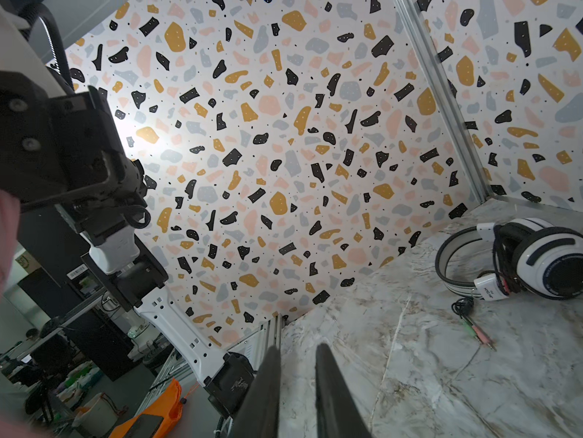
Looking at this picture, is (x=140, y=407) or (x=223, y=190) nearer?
(x=223, y=190)

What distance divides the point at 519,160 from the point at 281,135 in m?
0.597

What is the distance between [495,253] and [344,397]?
1.673ft

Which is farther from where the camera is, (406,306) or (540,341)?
(406,306)

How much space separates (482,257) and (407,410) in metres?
0.344

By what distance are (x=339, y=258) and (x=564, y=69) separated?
0.607 metres

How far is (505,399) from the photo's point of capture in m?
0.316

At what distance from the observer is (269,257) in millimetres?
789

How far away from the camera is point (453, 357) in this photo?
15.60 inches

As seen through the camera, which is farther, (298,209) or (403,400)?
(298,209)

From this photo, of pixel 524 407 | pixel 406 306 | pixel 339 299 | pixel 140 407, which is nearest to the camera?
pixel 524 407

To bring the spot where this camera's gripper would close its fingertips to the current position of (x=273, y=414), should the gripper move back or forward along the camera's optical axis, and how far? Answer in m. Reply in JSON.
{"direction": "back", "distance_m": 0.028}

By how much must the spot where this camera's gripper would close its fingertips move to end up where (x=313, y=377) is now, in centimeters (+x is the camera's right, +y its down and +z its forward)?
(4.7, 27.0, 43.4)

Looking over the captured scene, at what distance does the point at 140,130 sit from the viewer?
71.0 cm

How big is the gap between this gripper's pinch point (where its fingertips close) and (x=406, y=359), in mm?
444

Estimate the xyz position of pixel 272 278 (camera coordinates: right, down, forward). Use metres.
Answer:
(-0.061, 0.181, 0.803)

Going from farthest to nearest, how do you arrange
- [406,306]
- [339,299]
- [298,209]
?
1. [298,209]
2. [339,299]
3. [406,306]

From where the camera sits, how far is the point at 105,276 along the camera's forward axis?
17.60 inches

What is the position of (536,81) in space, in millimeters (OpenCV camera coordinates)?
(458, -240, 442)

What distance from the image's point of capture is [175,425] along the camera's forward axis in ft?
2.174

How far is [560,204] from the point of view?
52.6 cm

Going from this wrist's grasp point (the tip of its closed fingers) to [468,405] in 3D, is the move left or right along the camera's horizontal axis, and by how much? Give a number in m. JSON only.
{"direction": "right", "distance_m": 0.243}

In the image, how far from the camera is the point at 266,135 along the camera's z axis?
71.3cm

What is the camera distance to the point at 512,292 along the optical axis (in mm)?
424

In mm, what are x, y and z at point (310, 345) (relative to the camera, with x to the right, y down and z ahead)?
(49, 297, 619)

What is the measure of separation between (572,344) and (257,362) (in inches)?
24.91

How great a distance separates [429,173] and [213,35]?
709 mm
